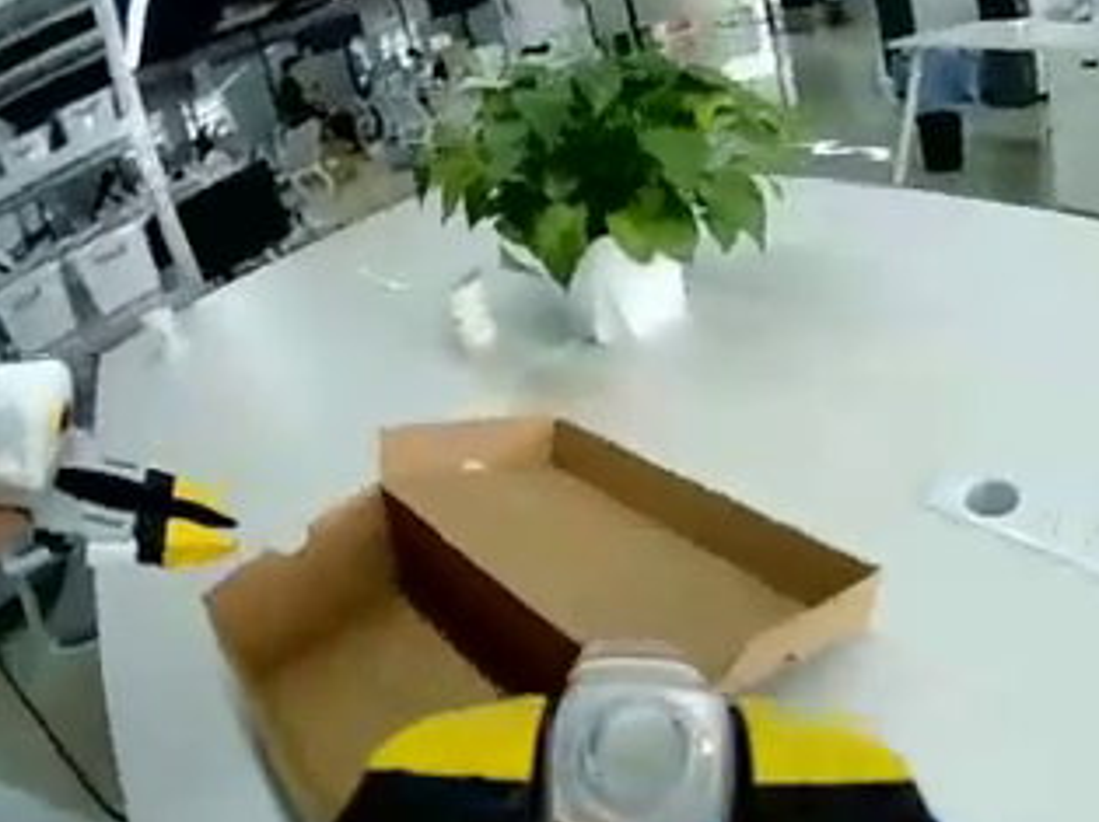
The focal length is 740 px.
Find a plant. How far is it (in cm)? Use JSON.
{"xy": [645, 152], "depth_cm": 67.9}
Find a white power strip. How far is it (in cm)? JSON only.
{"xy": [1016, 512], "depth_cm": 45.1}
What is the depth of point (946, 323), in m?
0.699
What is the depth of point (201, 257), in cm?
237.1
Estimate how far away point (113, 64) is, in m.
1.689
